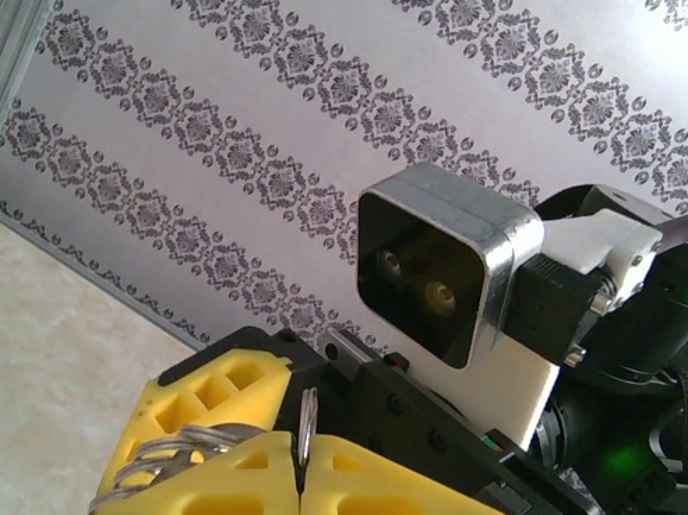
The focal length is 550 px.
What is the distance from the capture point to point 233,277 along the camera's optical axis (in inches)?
27.78

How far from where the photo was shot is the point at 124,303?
2.200ft

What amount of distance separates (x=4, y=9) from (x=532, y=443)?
2.242 feet

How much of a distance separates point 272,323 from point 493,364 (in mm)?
586

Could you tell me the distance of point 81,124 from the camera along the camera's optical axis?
2.135 feet

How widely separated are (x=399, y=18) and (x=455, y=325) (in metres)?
0.53

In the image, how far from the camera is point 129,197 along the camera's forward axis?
678mm

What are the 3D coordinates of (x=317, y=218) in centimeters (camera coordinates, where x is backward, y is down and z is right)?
(-67.4, -4.8, -3.3)

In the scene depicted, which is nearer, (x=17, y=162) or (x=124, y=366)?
(x=124, y=366)

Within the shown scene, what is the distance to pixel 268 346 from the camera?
17.3 cm

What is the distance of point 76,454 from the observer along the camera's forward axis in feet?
1.42

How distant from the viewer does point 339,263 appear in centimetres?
69.1

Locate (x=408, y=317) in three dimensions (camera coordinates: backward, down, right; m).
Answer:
(-0.154, 0.017, 0.017)

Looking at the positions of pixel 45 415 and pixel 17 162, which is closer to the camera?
pixel 45 415

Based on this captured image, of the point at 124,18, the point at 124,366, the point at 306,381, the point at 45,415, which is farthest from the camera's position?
the point at 124,18

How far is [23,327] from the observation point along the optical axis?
19.74 inches

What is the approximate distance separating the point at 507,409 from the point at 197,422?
87mm

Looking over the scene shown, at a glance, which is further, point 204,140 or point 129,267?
point 129,267

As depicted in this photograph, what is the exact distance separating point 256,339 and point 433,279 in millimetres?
65

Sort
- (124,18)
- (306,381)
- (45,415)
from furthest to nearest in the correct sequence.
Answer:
(124,18), (45,415), (306,381)

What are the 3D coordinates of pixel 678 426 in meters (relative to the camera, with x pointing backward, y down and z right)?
(-0.231, 0.068, 0.135)

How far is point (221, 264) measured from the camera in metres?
0.70

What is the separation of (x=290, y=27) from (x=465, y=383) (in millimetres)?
532
